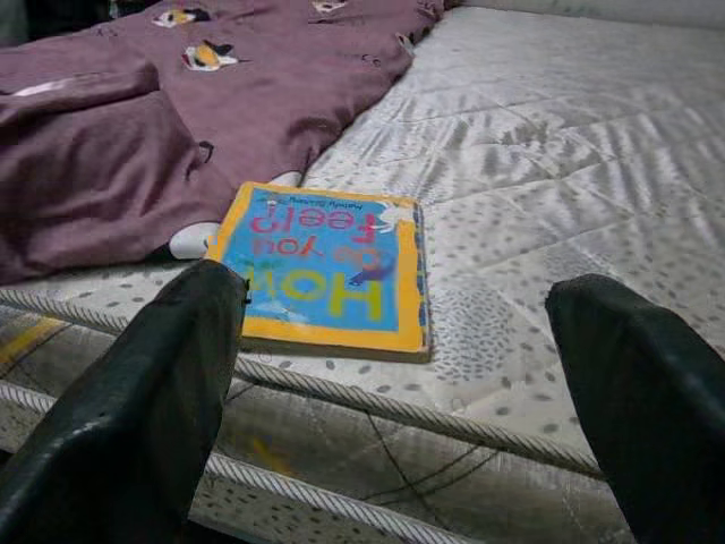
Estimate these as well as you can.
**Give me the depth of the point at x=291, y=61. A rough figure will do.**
About 73 cm.

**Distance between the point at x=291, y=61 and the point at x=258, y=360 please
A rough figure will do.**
Best guess: 59 cm.

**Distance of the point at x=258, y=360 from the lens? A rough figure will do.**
Estimated at 29 cm.

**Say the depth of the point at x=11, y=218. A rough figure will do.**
Looks like 33 cm.

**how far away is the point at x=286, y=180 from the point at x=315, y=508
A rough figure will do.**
roughly 29 cm

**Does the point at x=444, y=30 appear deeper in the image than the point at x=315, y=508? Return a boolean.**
true

